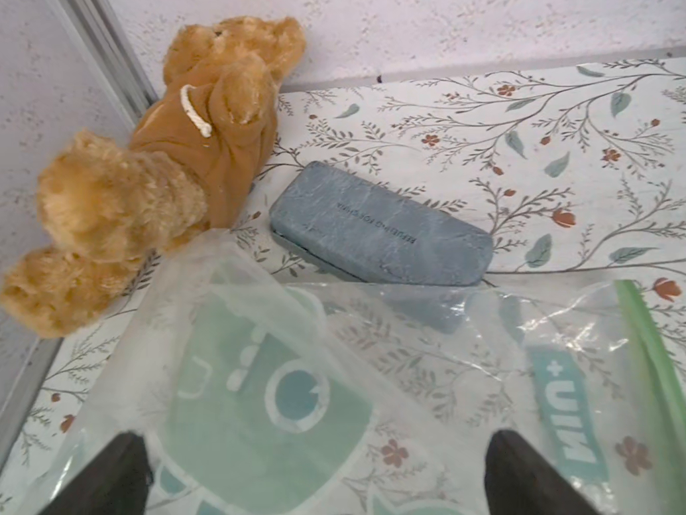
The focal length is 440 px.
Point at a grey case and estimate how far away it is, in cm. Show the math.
Location: (364, 231)
Edges: (278, 197), (479, 280)
Size in the image = √((479 - 278)² + (280 - 197)²) = 217 px
Actual size ≈ 16.1 cm
Distance = focal length · actual size / size in the image = 440 · 16.1 / 217 = 32.6 cm
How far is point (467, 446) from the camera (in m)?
0.256
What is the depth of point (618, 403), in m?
0.254
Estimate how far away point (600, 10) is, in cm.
42.9
